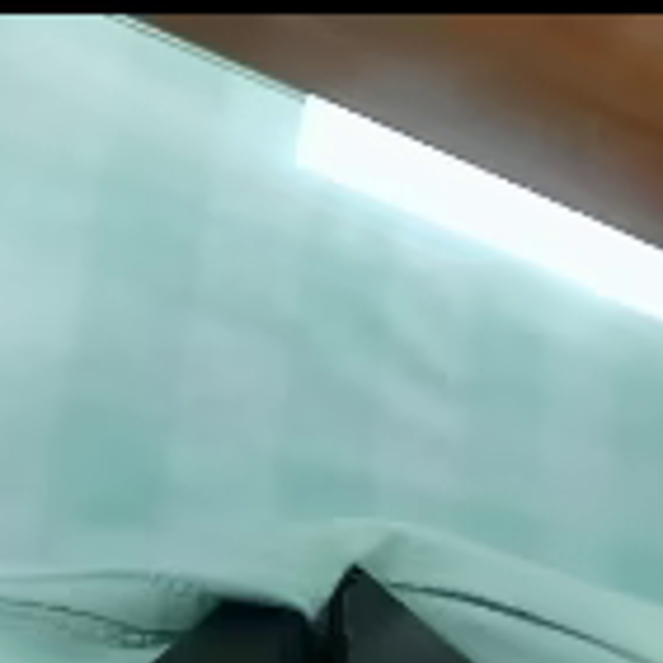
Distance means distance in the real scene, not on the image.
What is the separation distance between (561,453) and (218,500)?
151mm

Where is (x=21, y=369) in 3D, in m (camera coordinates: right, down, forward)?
(-0.095, 0.012, 0.348)

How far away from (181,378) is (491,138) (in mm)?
179

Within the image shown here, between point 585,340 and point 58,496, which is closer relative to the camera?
point 58,496

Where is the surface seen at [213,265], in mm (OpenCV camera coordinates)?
(-40, -22, 392)

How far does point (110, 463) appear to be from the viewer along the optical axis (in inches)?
14.04

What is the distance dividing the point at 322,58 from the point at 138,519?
0.630 feet

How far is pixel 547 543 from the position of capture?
0.44 meters

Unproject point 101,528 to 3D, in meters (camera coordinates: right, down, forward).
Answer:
(-0.072, 0.061, 0.348)

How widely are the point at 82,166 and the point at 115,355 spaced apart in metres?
0.06

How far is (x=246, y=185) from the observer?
1.334 feet

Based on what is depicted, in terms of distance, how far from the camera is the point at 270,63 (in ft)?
1.40

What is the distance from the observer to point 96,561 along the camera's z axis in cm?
34.5

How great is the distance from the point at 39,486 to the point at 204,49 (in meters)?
0.17

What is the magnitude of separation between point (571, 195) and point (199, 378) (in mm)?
198

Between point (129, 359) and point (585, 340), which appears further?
point (585, 340)

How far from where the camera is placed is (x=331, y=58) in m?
0.44

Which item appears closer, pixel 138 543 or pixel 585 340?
pixel 138 543

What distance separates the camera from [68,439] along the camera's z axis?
13.80 inches

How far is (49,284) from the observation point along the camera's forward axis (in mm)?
360

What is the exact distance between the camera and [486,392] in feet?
1.44
